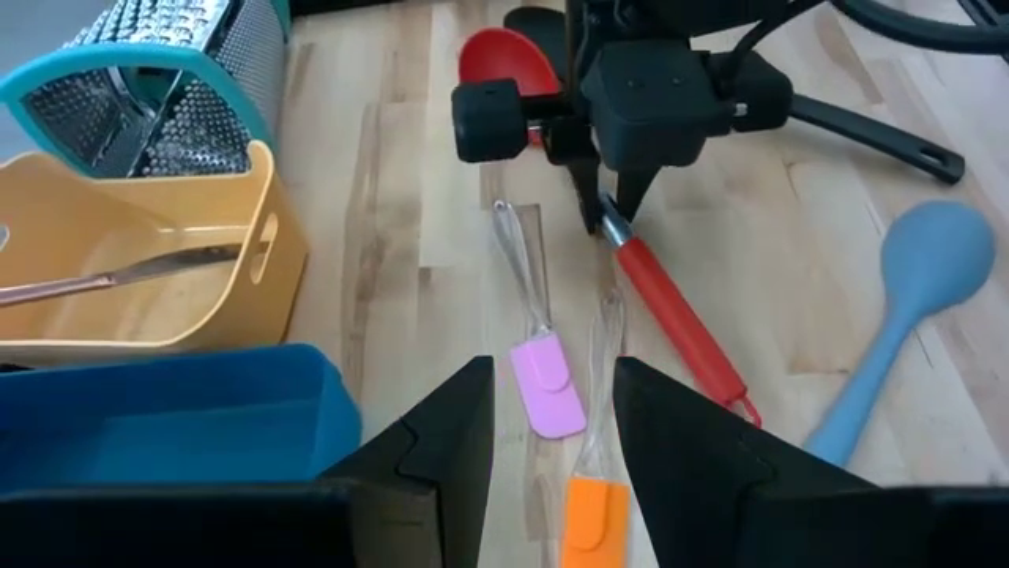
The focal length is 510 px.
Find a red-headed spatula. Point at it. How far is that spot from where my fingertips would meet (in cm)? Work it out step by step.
Where the fingertips would meet: at (556, 378), depth ≈ 11.0 cm
Red-headed spatula: at (670, 308), depth ≈ 29.9 cm
Ahead = object depth − fingertip depth = 29.9 − 11.0 = 18.9 cm
Right of the fingertips ≈ 8.5 cm
Down from the fingertips ≈ -0.8 cm
Straight-line distance = √(ahead² + right² + down²) = √(18.9² + 8.5² + (-0.8)²) = 20.7 cm
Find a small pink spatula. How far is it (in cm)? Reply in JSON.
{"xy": [547, 387], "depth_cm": 29.8}
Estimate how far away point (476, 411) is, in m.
0.079
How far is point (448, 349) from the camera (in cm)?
32.3
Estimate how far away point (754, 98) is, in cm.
26.5
